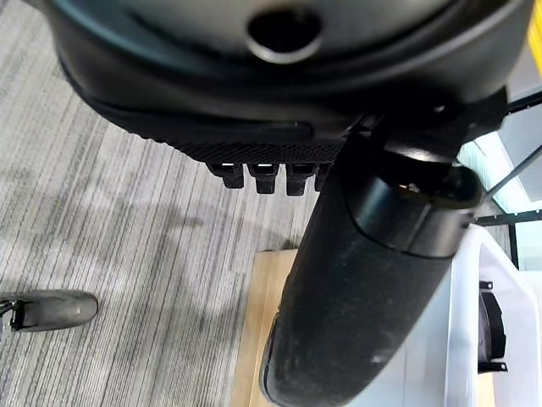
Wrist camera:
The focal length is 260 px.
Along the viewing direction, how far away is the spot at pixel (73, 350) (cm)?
I'd estimate 46.8 centimetres.
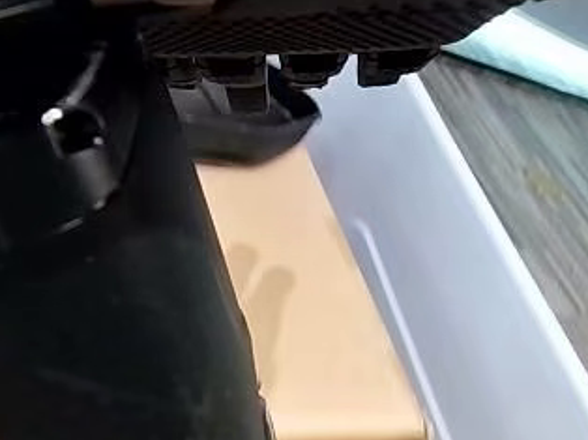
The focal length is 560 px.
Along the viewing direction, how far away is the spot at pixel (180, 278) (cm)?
I'd estimate 6.9 centimetres.
